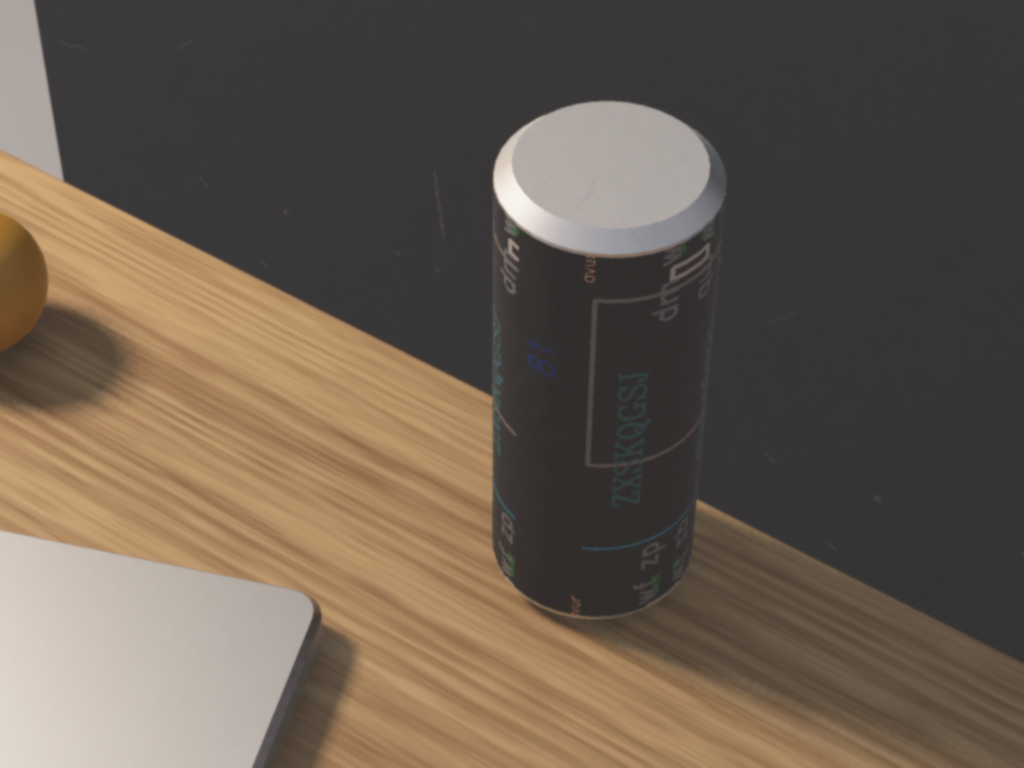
**how far between the can near (601, 353) and pixel (683, 400)
Report lengths in metres. Answer in JSON.**
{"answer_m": 0.032}

**Estimate the camera's range to pixel (250, 638). Report lengths in metres. Answer in JSON.**
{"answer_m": 0.592}

**Checking: how far is the can near (601, 353) from my camera right now, in metres? Answer in JSON.**
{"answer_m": 0.540}

**Tell me the distance between the camera and pixel (683, 400). Report lengths in metres. Answer in JSON.**
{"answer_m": 0.562}

